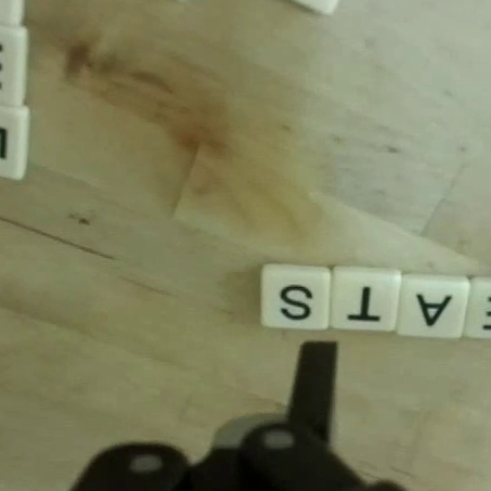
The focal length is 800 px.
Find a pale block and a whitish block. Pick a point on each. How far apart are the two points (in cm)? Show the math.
Pale block: at (435, 296), depth ~ 21.7 cm
Whitish block: at (295, 285), depth ~ 21.4 cm
Difference across the image ~ 3.8 cm
Depth difference = 21.7 - 21.4 = 0.3 cm
Total distance = sqrt(difference across the image**2 + depth difference**2) = sqrt(3.8**2 + 0.3**2) = 3.8 cm
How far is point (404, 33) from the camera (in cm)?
18.0
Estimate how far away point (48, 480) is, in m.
0.260
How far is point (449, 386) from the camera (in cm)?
23.9
